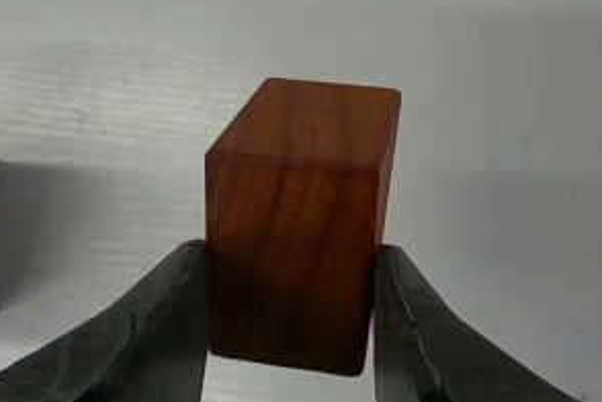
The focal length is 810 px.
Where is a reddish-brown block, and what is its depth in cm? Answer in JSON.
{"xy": [297, 222], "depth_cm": 13.6}
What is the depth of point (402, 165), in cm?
28.2
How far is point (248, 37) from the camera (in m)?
0.290
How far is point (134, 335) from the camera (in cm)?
9.9
